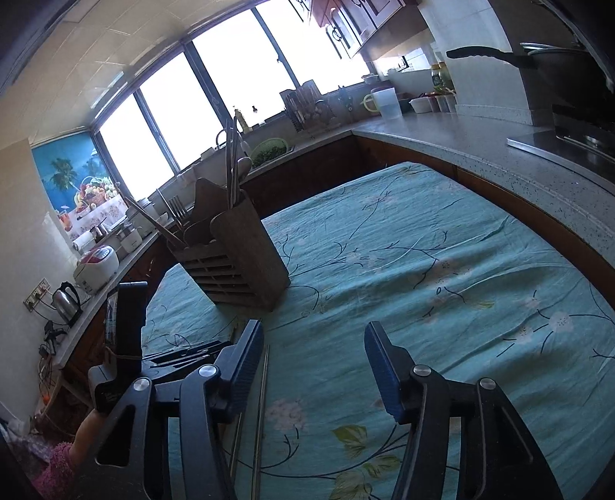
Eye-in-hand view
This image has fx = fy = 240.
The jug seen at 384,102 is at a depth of 0.866 m.
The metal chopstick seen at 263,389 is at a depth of 0.193 m.
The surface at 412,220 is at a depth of 0.301 m.
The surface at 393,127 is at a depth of 0.670 m.
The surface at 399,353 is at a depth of 0.084 m.
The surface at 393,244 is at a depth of 0.279 m.
